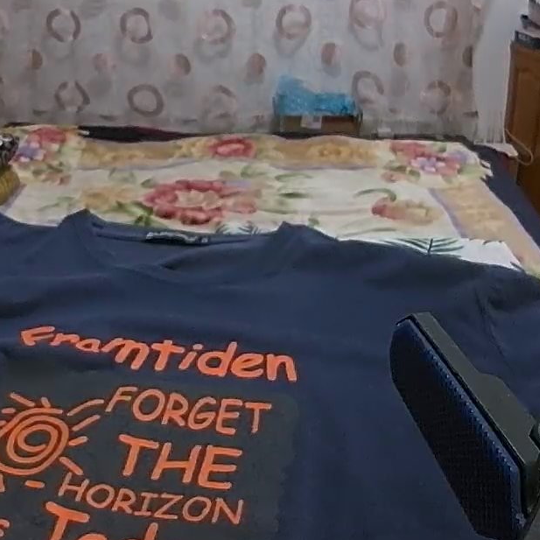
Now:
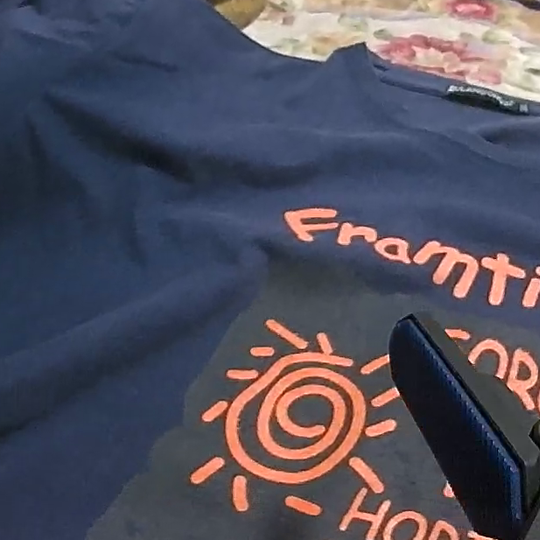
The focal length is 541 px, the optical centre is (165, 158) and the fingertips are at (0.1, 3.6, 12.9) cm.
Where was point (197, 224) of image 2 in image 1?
out of view
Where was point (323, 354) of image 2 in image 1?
[44, 408]
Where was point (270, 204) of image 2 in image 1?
[9, 327]
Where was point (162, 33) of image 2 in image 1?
out of view
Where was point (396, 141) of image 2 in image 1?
[95, 278]
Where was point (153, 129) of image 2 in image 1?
out of view
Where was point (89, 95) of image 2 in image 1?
out of view
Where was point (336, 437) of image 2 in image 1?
[52, 448]
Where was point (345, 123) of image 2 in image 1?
[64, 270]
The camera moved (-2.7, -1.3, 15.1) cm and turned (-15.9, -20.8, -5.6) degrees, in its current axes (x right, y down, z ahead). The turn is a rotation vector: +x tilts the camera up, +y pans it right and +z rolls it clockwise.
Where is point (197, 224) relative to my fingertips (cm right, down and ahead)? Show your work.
In image 1: out of view, so can't triangulate
Estimated depth ≈ 24.8 cm
Right of the camera = (x − centre x) × depth ÷ focal length = (197 − 165) × 24.8 ÷ 541 = 1.5 cm
Down from the camera = (y − centre y) × depth ÷ focal length = (224 − 158) × 24.8 ÷ 541 = 3.0 cm
Offset = (right, down, depth) − fingertips = (1.5, 3.0, 24.8) − (0.1, 3.6, 12.9) = (1.4, -0.6, 11.9) cm
Between the fingers? no
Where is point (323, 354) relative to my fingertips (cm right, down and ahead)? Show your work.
In image 1: (44, 408)
Lens distortion: too large to triangulate
Estimated depth ≈ 18.8 cm
Right of the camera ≈ 6.0 cm
Down from the camera ≈ 7.4 cm
Offset = (right, down, depth) − fingertips = (6.0, 7.4, 18.8) − (0.1, 3.6, 12.9) = (5.9, 3.8, 5.9) cm
Between the fingers? no
